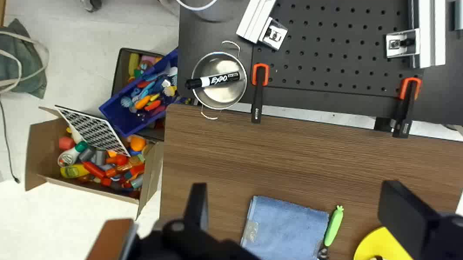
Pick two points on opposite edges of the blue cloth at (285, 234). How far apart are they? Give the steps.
Actual size: about 16.6 cm
Endpoints: (246, 225), (320, 243)
Apparent size = sqrt((320 - 246)^2 + (243 - 225)^2) = 76 px
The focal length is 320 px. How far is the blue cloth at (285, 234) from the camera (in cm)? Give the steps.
Distance = focal length * actual size / apparent size = 320 * 16.6 / 76 = 69.9 cm
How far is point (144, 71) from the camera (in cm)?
113.0
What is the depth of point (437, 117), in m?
0.62
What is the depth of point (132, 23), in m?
1.30
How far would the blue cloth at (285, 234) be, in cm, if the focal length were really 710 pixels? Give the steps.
Distance = focal length * actual size / apparent size = 710 * 16.6 / 76 = 155.1 cm
